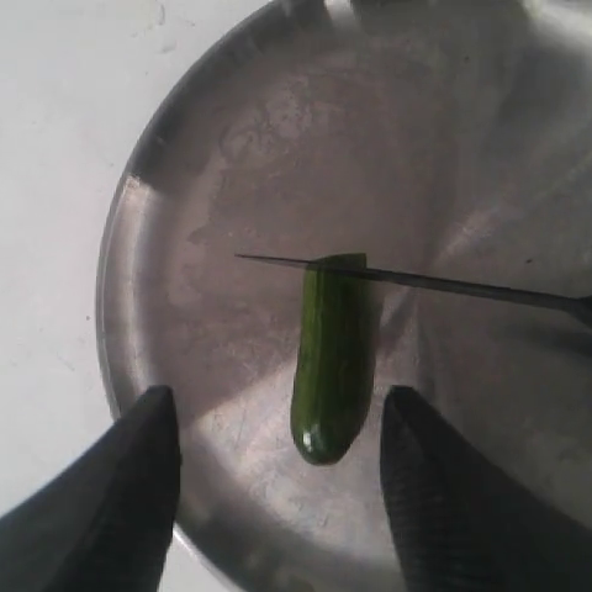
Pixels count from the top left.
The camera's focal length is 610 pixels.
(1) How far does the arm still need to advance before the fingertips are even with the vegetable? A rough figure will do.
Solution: Approx. 8 centimetres.
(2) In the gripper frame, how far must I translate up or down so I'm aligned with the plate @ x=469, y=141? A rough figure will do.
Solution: Up: 3 centimetres.
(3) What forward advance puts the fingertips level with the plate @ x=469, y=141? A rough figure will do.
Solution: Approx. 15 centimetres.
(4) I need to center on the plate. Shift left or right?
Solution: Right.
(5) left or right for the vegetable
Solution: Right.
